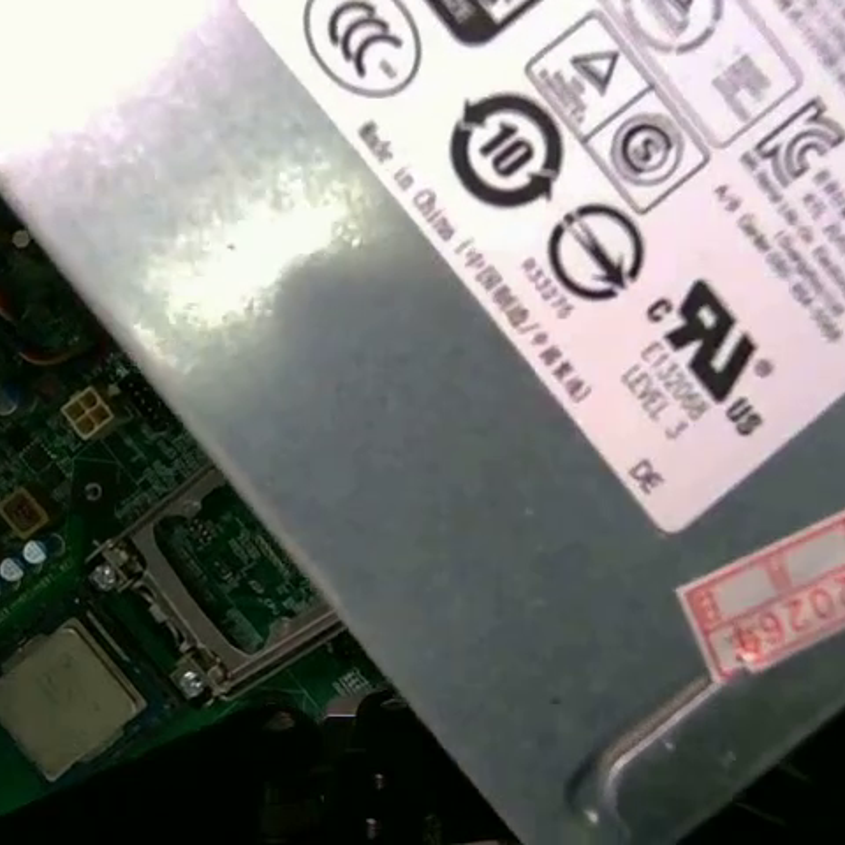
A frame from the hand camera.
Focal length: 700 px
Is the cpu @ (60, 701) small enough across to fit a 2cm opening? No
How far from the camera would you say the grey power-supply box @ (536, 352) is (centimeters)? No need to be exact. 4cm
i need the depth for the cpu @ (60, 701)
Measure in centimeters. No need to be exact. 18cm
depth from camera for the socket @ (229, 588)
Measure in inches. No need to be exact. 7in
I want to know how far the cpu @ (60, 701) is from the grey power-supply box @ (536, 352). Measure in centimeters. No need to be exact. 18cm
